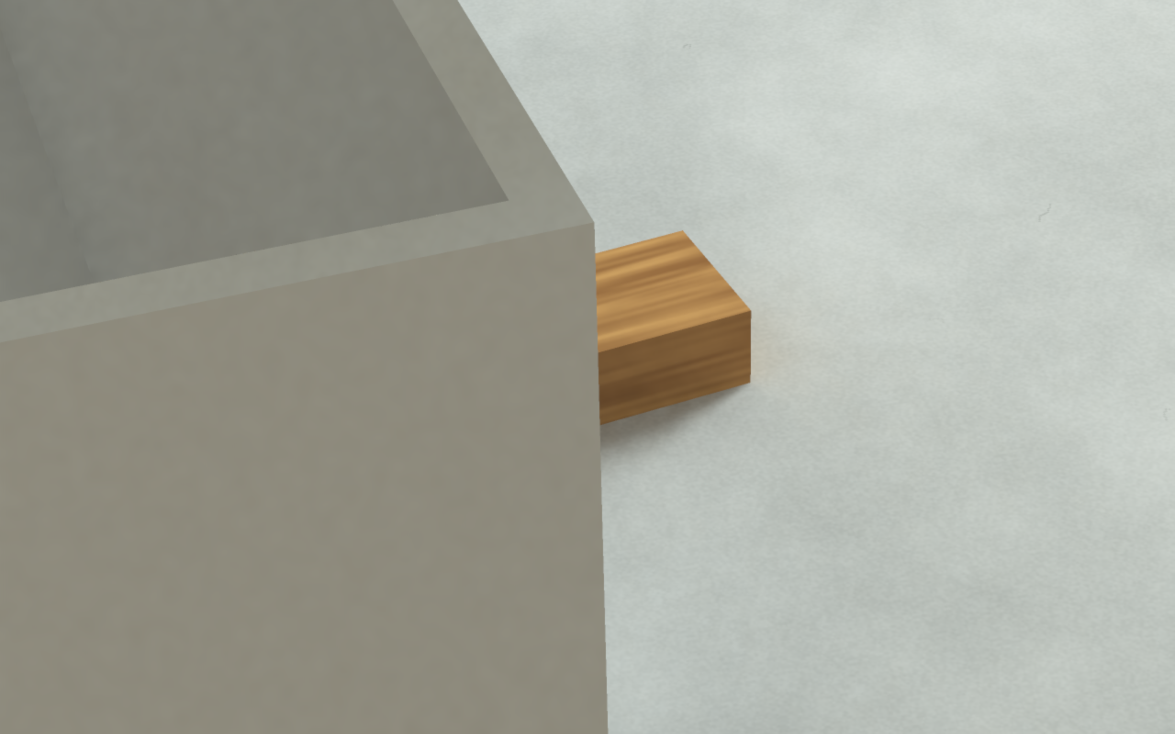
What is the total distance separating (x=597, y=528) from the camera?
0.237m

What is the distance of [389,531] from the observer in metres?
0.231

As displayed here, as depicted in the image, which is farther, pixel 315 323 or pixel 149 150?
pixel 149 150

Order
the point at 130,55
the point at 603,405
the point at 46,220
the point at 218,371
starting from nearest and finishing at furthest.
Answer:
the point at 218,371 < the point at 130,55 < the point at 603,405 < the point at 46,220

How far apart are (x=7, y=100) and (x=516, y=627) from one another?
13.49 inches

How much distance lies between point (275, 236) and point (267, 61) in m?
0.024

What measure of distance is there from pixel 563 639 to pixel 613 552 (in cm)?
21.8

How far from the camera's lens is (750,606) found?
0.449 m

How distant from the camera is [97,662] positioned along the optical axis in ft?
0.751

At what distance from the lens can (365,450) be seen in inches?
8.89

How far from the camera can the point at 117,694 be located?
0.758 feet

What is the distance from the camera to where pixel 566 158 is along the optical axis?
1.795 feet

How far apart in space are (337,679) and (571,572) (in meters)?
0.019

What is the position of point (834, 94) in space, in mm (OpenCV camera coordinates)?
(44, -48, 562)

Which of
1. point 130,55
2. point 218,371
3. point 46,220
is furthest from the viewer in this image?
point 46,220

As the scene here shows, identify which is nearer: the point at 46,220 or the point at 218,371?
the point at 218,371

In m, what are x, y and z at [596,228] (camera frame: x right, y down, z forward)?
(0.001, -0.023, 0.529)

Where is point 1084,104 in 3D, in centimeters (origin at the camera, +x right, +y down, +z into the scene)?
(8.8, -4.6, 55.8)

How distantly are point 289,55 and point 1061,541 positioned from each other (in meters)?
0.197

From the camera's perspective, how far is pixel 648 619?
447mm

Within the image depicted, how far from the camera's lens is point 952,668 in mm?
438

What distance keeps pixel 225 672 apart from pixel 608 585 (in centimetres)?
22.3
